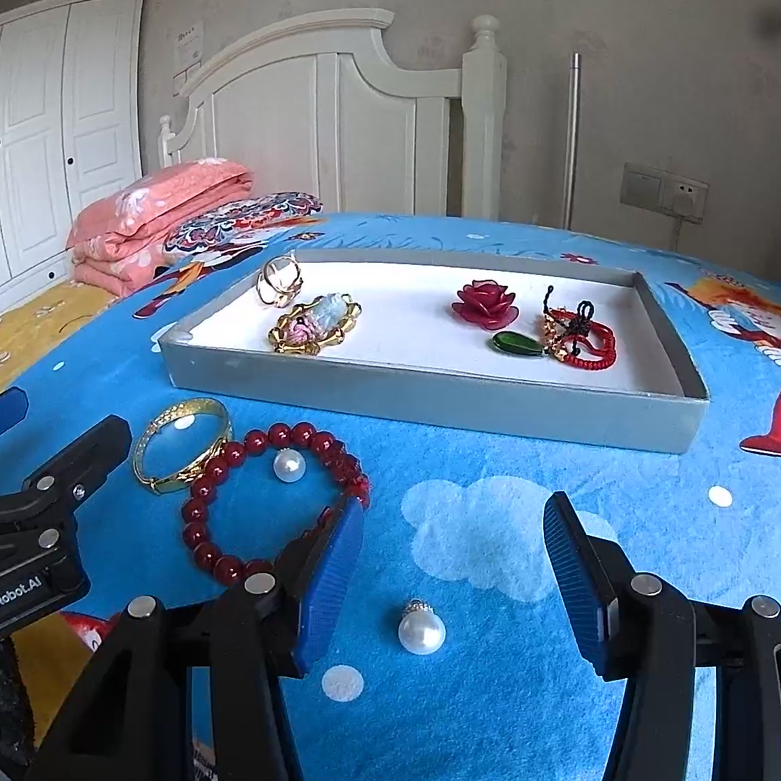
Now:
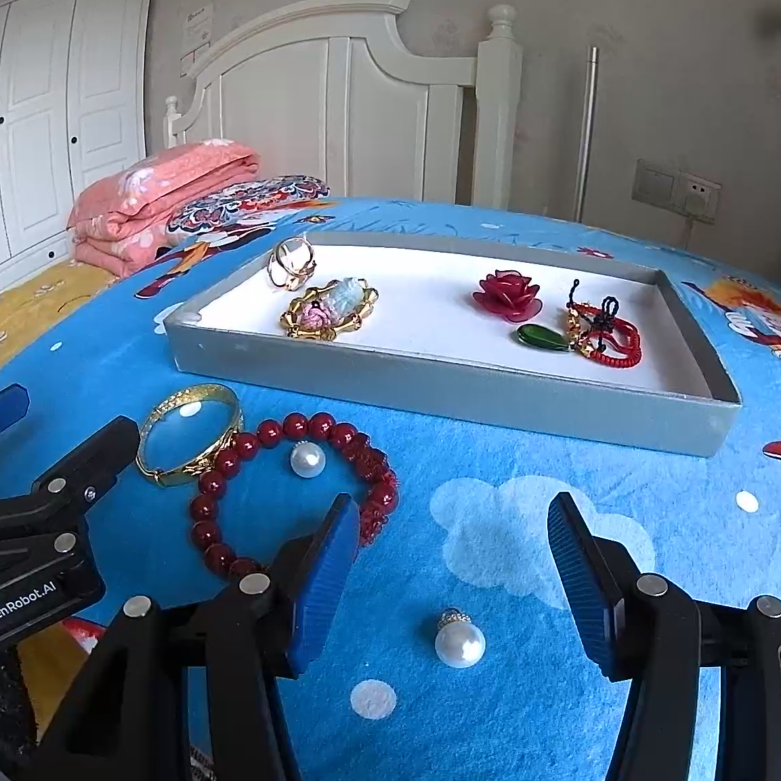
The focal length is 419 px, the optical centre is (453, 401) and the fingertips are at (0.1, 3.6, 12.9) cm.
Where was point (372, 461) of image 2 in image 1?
[345, 466]
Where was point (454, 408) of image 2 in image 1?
[428, 415]
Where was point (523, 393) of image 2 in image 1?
[496, 398]
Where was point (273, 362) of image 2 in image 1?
[261, 376]
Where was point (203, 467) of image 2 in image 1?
[195, 474]
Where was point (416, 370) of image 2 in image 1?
[395, 380]
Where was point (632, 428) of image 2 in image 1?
[602, 428]
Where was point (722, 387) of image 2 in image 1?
[692, 384]
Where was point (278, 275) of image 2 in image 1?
[267, 293]
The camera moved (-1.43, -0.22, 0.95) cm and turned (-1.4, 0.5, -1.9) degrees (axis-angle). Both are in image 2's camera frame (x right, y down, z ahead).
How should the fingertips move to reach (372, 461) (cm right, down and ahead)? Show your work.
Same point in image 1: (345, 466)
Lens distortion: small
Without the rotation = (345, 466) rotated by (1.4, -0.5, 1.9) degrees = (340, 452)
Disparity in x = 340 - 372 = -32 px
Pixels from centre = 340 - 453 = -113 px
Depth = (focal length · move right - pixels from centre · move ahead) / disparity = (419 · (-1.43) - (-113) · 0.95) / (-32) = (-599.17 - (-107.35)) / (-32) = -491.82 / (-32) = 15.4 cm
Right of the camera = (x - centre x) · depth / focal length = (372 - 453) · 15.4 / 419 = -3.0 cm
Down from the camera = (y - centre y) · depth / focal length = (461 - 401) · 15.4 / 419 = 2.2 cm
Offset = (right, down, depth) - fingertips = (-3.0, 2.2, 15.4) - (0.1, 3.6, 12.9) = (-3.1, -1.4, 2.5) cm
Between the fingers? no
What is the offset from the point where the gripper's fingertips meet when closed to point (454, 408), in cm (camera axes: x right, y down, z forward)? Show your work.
Same point in image 1: (428, 415)
Lens distortion: small
Without the rotation = (428, 415) rotated by (1.4, -0.5, 1.9) degrees = (424, 404)
Disparity in x = 424 - 454 = -30 px
Pixels from centre = 424 - 453 = -29 px
Depth = (focal length · move right - pixels from centre · move ahead) / disparity = (419 · (-1.43) - (-29) · 0.95) / (-30) = (-599.17 - (-27.55)) / (-30) = -571.62 / (-30) = 19.1 cm
Right of the camera = (x - centre x) · depth / focal length = (454 - 453) · 19.1 / 419 = 0.0 cm
Down from the camera = (y - centre y) · depth / focal length = (408 - 401) · 19.1 / 419 = 0.3 cm
Offset = (right, down, depth) - fingertips = (0.0, 0.3, 19.1) - (0.1, 3.6, 12.9) = (-0.1, -3.3, 6.2) cm
Between the fingers? no
